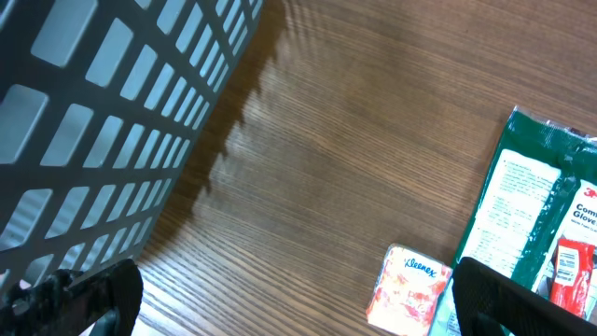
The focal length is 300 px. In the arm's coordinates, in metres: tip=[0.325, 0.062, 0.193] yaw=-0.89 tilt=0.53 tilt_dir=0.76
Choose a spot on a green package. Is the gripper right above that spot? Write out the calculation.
Green package: pixel (535, 208)
Where the gripper would land: (307, 219)
Error right in the picture: about 0.210 m
Error up in the picture: about 0.014 m
Picture right, in the arm's axes = (cos(yaw), sin(yaw)) = (cos(-0.89), sin(-0.89)) = (0.629, -0.777)
Picture up, in the arm's axes = (-sin(yaw), cos(yaw)) = (0.777, 0.629)
Move = error right * picture right + error up * picture up = 0.210 * (0.629, -0.777) + 0.014 * (0.777, 0.629) = (0.143, -0.154) m
Target = tip + move = (0.325, 0.062) + (0.143, -0.154) = (0.468, -0.092) m
Length of the move = sqrt(0.143^2 + (-0.154)^2) = 0.210 m
Lined up (within 0.02 m)? 0.210 >= 0.02, so no
